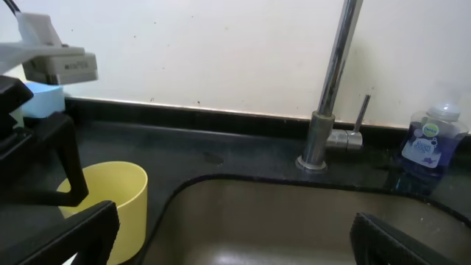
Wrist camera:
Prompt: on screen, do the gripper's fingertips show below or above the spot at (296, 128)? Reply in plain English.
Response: In the picture, the gripper's fingertips are below the spot at (296, 128).

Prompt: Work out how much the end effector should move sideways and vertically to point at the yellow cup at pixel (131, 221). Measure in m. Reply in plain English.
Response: Jog 0.096 metres left and 0.097 metres down.

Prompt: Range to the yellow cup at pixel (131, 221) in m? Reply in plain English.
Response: It's about 0.219 metres away.

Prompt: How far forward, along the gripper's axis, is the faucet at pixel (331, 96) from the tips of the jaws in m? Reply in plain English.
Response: About 0.289 metres, forward only.

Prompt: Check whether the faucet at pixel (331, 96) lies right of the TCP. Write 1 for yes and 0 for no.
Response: 1

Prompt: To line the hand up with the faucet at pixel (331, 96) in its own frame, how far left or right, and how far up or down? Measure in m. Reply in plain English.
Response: Move the gripper 0.144 metres right and 0.048 metres down.

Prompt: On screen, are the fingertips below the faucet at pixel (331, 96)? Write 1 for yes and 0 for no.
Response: 1.

